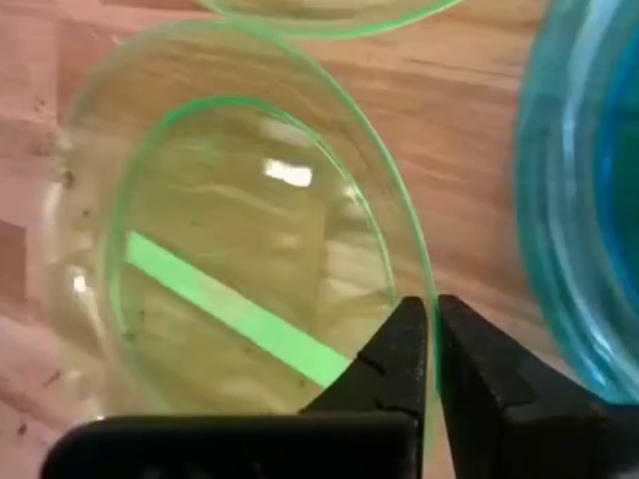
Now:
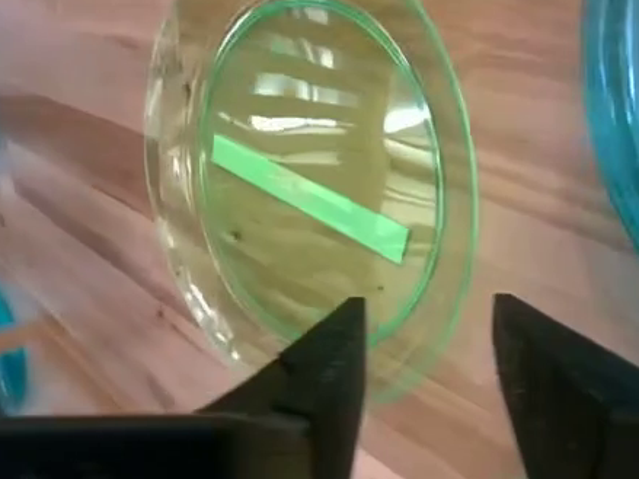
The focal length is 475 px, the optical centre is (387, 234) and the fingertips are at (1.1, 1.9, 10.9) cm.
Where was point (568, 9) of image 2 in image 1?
[488, 141]
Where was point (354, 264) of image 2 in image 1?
[277, 379]
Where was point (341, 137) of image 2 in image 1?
[275, 247]
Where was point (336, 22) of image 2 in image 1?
[272, 129]
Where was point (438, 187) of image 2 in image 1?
[392, 302]
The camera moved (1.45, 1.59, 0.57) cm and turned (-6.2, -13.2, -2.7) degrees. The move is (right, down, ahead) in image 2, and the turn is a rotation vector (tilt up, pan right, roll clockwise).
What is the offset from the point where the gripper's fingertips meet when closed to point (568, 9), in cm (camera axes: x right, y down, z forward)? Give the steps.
Match in image 1: (488, 141)
Lens distortion: small
Without the rotation = (488, 141) rotated by (6.2, 13.2, 2.7) degrees = (622, 84)
Parallax in y = 84 - 9 = 75 px
Pixels from centre = 84 - 234 = -150 px
Depth = (focal length · move down - pixels from centre · move ahead) / parallax = (475 · 1.59 - (-150) · 0.57) / 75 = (755.25 - (-85.5)) / 75 = 840.75 / 75 = 11.2 cm
Right of the camera = (x - centre x) · depth / focal length = (568 - 387) · 11.2 / 475 = 4.3 cm
Down from the camera = (y - centre y) · depth / focal length = (9 - 234) · 11.2 / 475 = -5.3 cm
Offset = (right, down, depth) - fingertips = (4.3, -5.3, 11.2) - (1.1, 1.9, 10.9) = (3.2, -7.2, 0.3) cm
Is that point where the fingertips would close? no
